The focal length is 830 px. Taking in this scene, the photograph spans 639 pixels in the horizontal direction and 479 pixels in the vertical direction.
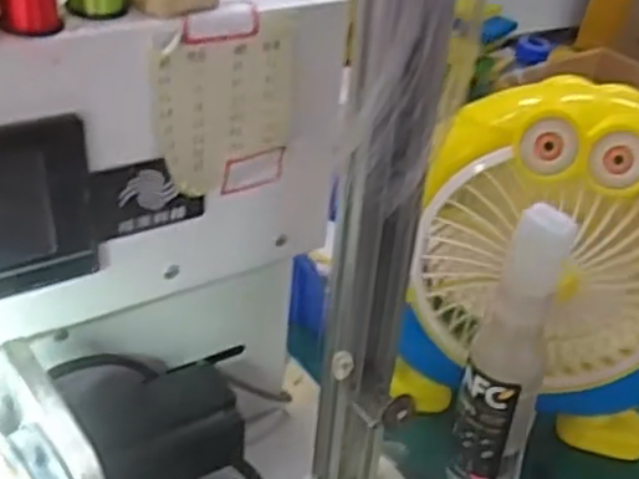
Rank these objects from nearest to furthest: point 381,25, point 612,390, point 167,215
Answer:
1. point 381,25
2. point 167,215
3. point 612,390

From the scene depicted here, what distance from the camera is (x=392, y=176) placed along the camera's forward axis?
1.287 ft

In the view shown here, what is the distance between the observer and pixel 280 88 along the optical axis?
0.433 metres

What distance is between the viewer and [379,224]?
16.02 inches

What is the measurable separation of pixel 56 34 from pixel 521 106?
1.016 ft

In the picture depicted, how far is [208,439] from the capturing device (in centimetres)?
49.3

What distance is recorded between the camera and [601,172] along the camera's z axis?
20.87 inches

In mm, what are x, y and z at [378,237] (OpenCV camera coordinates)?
(29, 0, 412)

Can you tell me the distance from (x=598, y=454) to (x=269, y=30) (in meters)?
0.423

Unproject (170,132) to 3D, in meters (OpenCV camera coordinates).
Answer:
(-0.070, -0.049, 0.406)

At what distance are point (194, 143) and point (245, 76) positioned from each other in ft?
0.135

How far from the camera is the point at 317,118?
17.83 inches

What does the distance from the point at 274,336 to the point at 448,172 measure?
6.59 inches

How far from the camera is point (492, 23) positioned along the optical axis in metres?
1.185

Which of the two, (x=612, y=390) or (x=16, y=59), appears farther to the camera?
(x=612, y=390)

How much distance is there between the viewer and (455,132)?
0.578 metres

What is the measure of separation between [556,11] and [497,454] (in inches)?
38.49

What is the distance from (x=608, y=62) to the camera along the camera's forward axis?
940mm

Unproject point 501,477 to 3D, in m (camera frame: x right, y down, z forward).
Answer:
(0.135, 0.176, 0.593)

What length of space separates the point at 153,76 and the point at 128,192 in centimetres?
5.9

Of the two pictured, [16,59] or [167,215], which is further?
[167,215]

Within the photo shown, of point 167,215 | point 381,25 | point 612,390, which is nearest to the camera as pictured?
point 381,25
